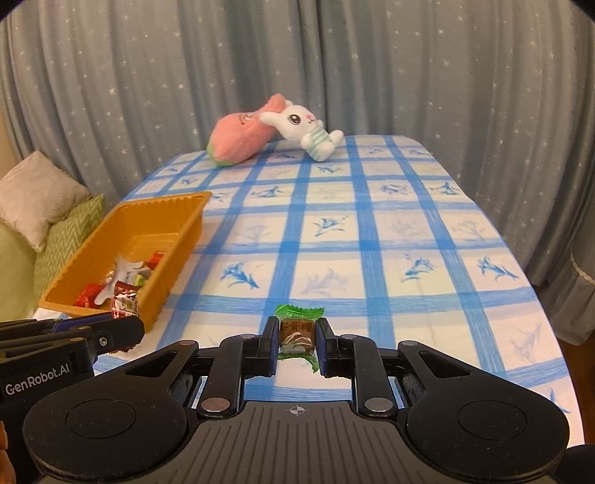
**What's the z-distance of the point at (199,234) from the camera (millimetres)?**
434 millimetres

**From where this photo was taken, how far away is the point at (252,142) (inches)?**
25.4 inches

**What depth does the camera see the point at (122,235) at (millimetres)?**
450 millimetres

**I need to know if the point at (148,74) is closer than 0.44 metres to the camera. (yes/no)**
no

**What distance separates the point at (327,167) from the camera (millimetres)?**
612 millimetres

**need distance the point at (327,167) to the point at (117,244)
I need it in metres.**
0.473 metres

